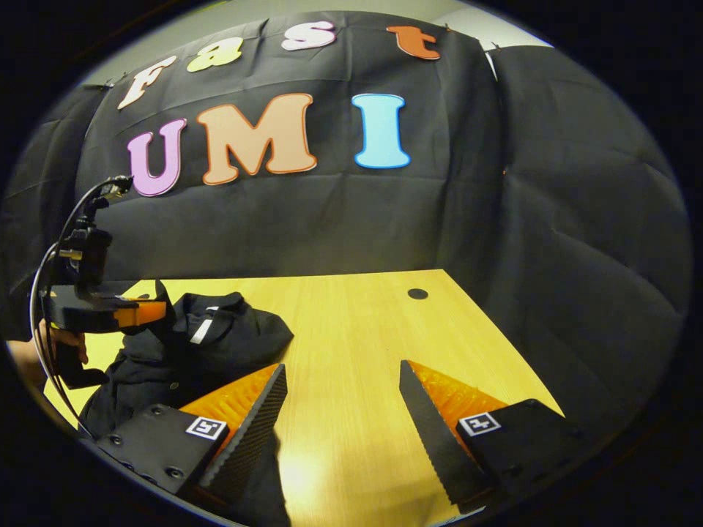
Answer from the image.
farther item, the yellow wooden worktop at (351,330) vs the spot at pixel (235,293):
the spot at pixel (235,293)
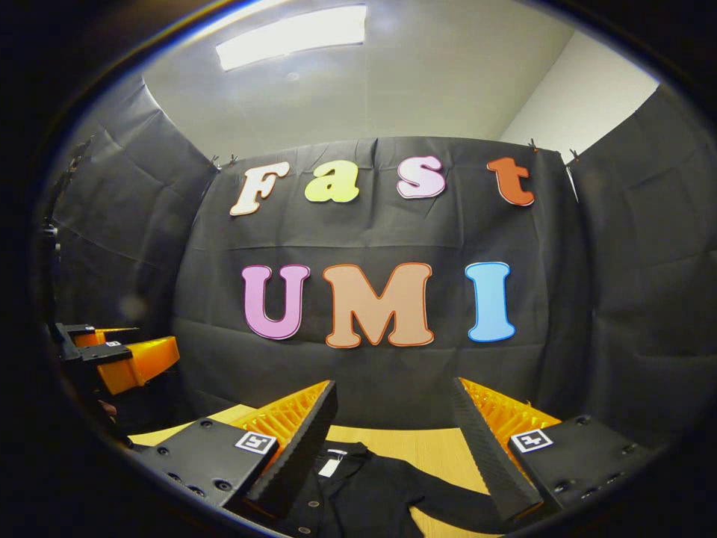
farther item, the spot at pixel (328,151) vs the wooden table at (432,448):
the spot at pixel (328,151)
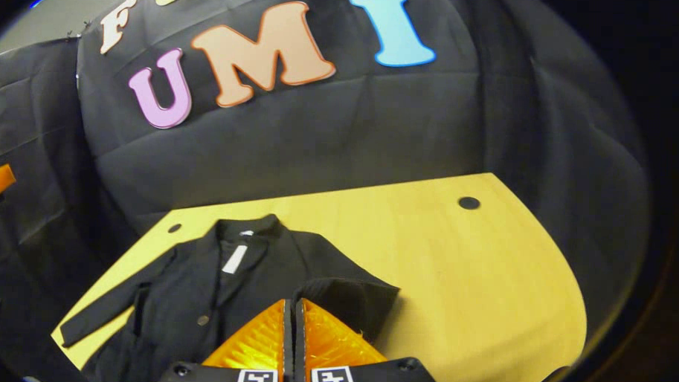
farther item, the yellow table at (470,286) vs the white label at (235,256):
the white label
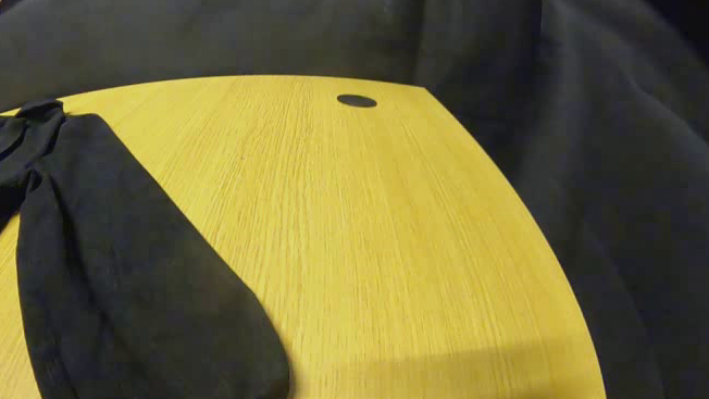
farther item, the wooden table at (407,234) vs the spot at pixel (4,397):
the wooden table at (407,234)
